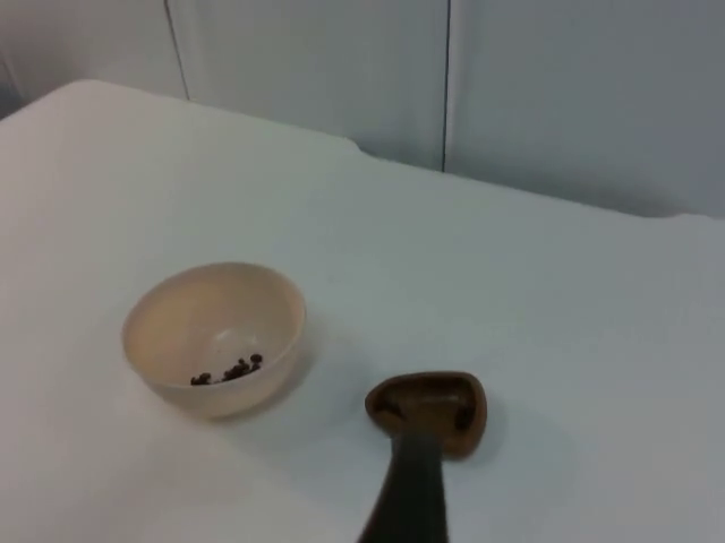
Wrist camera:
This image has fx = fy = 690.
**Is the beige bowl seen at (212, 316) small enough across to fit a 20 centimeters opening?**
yes

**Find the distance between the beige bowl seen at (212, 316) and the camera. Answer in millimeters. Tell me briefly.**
Looking through the camera, the beige bowl seen at (212, 316) is about 618 millimeters away.

